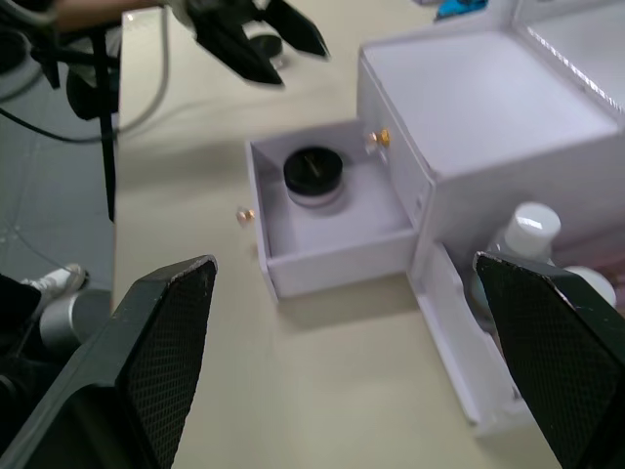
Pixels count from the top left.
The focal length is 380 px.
The z-distance from the camera to point <355, 322> is thirty centimetres.
The depth of point <415, 236> is twenty-seven centimetres.
Point <580, 54> lies at roughly twenty-seven centimetres from the camera.
The range from the camera to point <405, 44> is thirty-one centimetres.
Between point <355, 322> and point <405, 44>, the distance is twenty-three centimetres.
From where the picture was taken, point <543, 214> is about twenty-one centimetres away.
The distance between the lens and point <498, 38> is thirty-one centimetres.
The camera is separated from point <503, 333> by nine centimetres.
